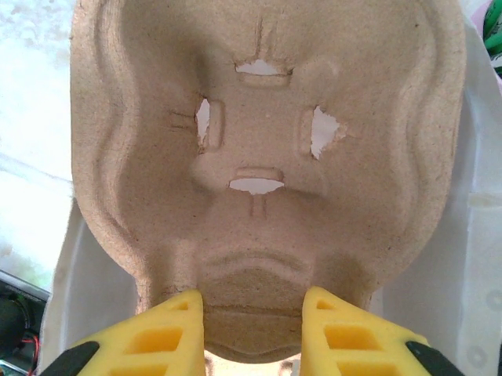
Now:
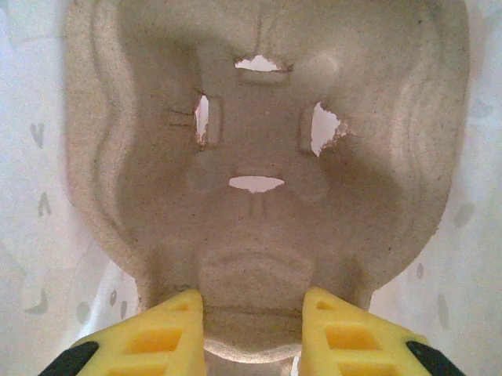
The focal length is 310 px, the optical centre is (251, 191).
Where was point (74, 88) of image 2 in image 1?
moved
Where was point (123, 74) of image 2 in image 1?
moved
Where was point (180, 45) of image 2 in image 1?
moved
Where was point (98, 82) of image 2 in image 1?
moved
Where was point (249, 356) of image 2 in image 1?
moved
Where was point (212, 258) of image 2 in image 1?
moved
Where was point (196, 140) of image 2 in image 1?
moved
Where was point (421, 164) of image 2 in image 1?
moved
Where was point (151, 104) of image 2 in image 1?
moved
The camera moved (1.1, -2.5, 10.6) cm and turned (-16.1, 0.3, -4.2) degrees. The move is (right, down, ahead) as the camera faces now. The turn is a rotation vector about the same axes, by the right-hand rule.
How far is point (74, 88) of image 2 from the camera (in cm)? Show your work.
Same point in image 1: it moved, so can't triangulate
Estimated depth ≈ 7.9 cm
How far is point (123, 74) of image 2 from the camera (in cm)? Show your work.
Same point in image 1: it moved, so can't triangulate
Estimated depth ≈ 8.2 cm
